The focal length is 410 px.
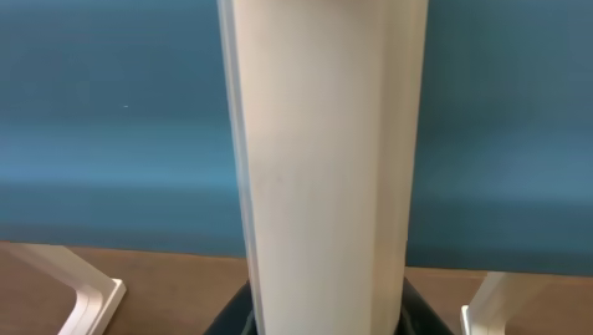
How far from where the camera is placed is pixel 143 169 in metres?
0.091

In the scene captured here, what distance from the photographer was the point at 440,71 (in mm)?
70

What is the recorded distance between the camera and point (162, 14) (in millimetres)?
76

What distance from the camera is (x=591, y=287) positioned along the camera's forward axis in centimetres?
30.0

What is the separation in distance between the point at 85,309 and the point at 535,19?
14.05 inches

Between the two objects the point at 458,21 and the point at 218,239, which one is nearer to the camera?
the point at 458,21

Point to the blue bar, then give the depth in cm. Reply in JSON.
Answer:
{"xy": [81, 84], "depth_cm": 8.6}

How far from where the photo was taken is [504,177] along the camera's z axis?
0.074 m

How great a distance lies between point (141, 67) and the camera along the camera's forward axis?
8.1cm

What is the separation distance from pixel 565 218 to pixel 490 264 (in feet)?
0.056

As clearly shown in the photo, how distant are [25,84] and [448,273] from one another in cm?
31.5

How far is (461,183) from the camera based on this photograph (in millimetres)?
77

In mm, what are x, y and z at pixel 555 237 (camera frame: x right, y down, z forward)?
(51, 14, 76)

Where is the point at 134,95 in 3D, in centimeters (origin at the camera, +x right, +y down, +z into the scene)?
(-3.3, -1.5, 8.4)

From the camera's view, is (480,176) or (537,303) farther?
(537,303)

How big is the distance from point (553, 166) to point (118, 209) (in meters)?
0.092

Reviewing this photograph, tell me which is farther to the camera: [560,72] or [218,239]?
[218,239]

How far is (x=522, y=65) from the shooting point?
0.066 m
